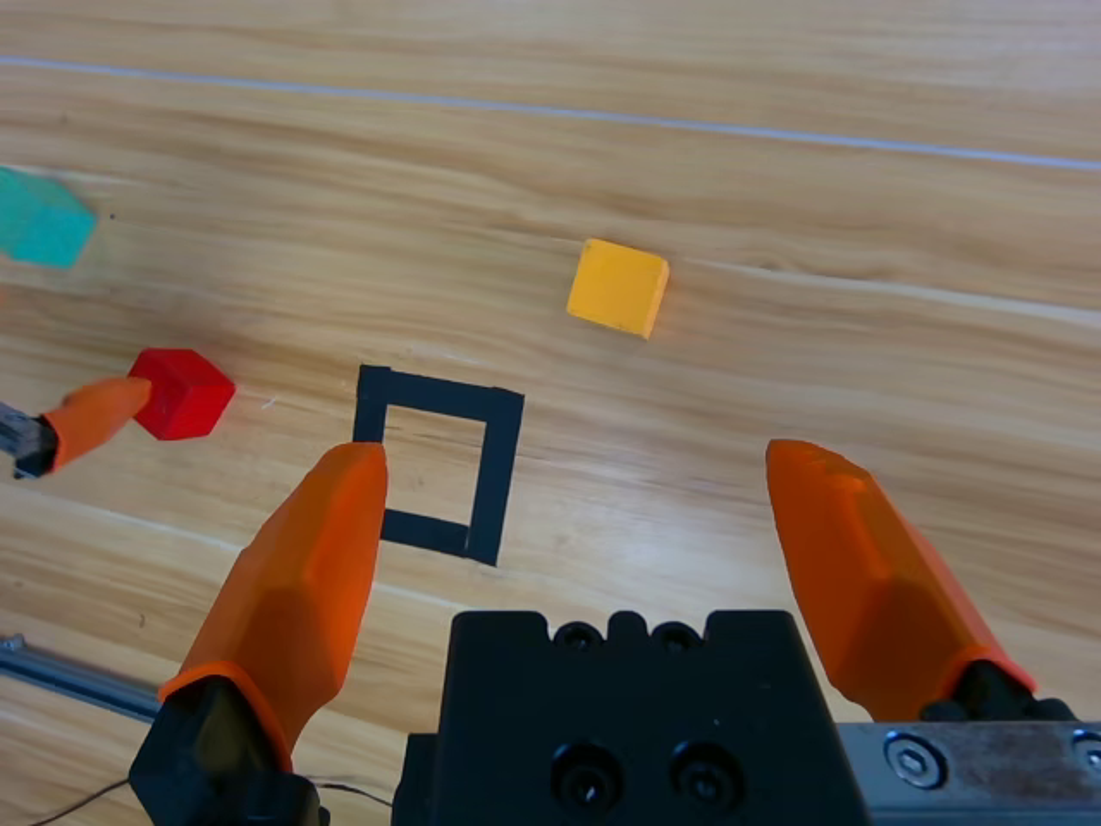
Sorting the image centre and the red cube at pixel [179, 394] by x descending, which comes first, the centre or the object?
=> the centre
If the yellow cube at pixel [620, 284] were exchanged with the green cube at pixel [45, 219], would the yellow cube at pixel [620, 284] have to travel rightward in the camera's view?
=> no
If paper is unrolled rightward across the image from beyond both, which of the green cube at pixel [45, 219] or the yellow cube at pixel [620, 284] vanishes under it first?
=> the green cube
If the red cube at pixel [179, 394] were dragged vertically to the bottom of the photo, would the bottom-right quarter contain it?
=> no
